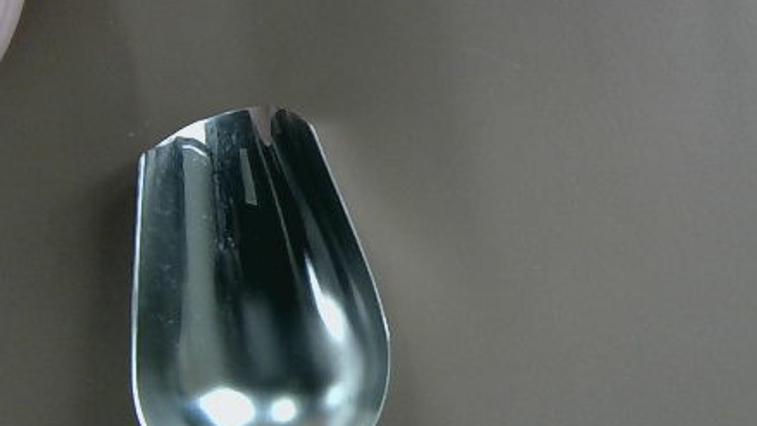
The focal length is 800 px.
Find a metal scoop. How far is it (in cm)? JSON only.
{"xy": [262, 359], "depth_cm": 31.2}
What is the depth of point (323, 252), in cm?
31.5
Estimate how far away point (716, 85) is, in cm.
33.2
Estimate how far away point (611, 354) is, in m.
0.336
